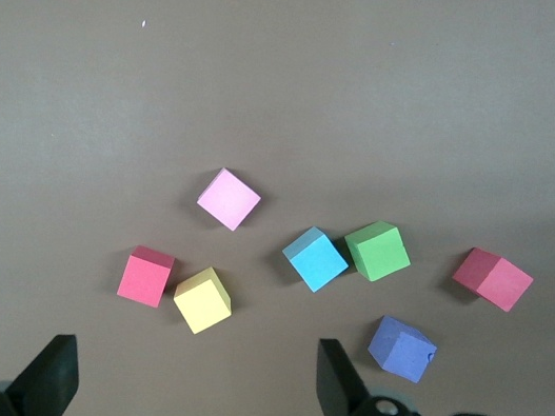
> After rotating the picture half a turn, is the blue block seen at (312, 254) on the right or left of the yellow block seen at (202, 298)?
left
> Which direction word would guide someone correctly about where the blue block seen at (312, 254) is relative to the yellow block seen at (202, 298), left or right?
right
